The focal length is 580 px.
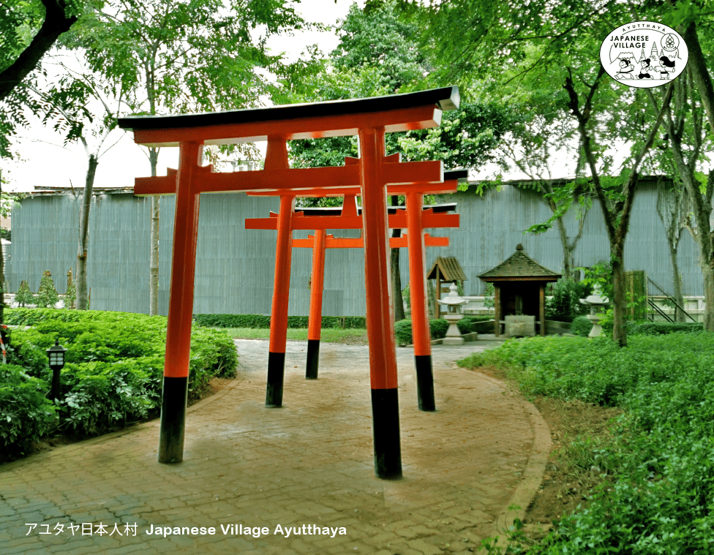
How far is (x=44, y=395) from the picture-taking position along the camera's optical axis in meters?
5.82

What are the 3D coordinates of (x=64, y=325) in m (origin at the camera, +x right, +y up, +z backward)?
(-5.14, -0.85, -10.18)

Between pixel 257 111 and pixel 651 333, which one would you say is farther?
pixel 651 333

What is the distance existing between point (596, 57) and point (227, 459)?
9559 mm

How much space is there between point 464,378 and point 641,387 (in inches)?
161

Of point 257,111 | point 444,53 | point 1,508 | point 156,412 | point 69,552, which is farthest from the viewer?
point 444,53

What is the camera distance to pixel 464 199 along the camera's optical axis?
72.8 ft

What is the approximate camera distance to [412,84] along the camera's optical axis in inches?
402

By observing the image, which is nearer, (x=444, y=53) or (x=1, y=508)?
(x=1, y=508)

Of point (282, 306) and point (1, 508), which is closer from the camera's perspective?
point (1, 508)

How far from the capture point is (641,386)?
6.83 m

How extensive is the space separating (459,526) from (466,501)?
49cm

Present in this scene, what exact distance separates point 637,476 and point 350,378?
6.63m

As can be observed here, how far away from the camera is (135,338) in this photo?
913 centimetres

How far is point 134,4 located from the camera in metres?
11.5

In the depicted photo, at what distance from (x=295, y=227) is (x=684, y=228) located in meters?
17.6

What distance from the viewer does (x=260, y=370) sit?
11.3 metres

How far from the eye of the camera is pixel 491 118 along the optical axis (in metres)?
20.0

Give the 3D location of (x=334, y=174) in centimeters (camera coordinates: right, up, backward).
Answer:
(-21, 98, -550)

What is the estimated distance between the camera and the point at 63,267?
2339 centimetres

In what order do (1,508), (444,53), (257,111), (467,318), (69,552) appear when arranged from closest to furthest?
(69,552) → (1,508) → (257,111) → (444,53) → (467,318)

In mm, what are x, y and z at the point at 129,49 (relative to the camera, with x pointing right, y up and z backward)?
(-4936, 4960, -12600)

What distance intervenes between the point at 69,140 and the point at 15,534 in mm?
5824
